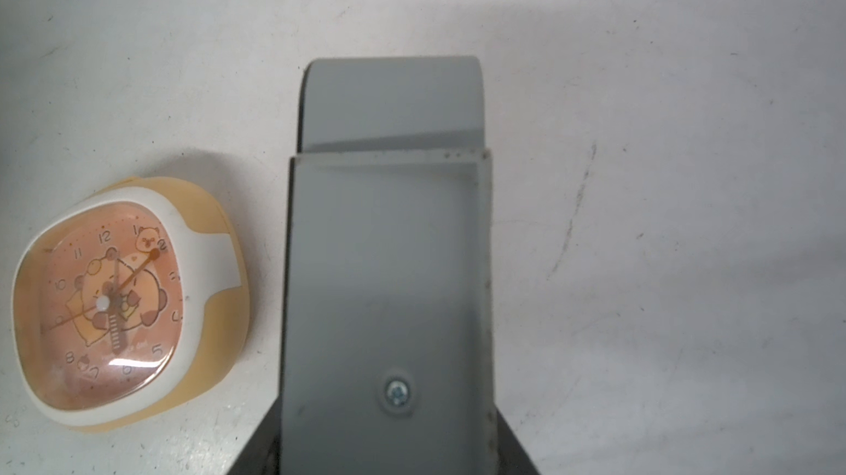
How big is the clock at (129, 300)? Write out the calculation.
Actual span ≈ 9.6 cm
Edges: (15, 340), (243, 261)
Span in pixels = √((243 - 15)² + (340 - 261)²) = 241 px
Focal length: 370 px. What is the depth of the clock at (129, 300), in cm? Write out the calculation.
Depth = focal length · actual span / span in pixels = 370 · 9.6 / 241 = 14.7 cm
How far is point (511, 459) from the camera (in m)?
0.070
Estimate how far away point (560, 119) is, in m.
0.171
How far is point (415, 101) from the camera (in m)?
0.082
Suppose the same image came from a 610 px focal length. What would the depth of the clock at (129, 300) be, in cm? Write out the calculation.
Depth = focal length · actual span / span in pixels = 610 · 9.6 / 241 = 24.3 cm
